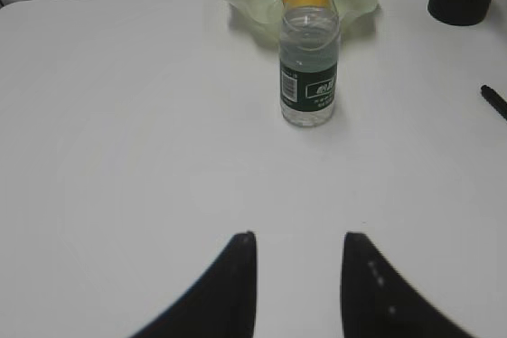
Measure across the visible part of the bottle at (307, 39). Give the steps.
Actual size ≈ 5.4 cm
Edges: (280, 39), (339, 39)
Size in pixels = 339 - 280 = 59 px
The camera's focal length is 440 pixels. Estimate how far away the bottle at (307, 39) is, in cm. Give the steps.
Distance from the camera = focal length · actual size / size in pixels = 440 · 5.4 / 59 = 40.3 cm
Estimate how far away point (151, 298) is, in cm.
35.2
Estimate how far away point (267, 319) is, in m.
0.34
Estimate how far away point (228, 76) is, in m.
0.53
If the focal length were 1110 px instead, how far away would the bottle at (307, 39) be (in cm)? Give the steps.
Distance from the camera = focal length · actual size / size in pixels = 1110 · 5.4 / 59 = 101.6 cm
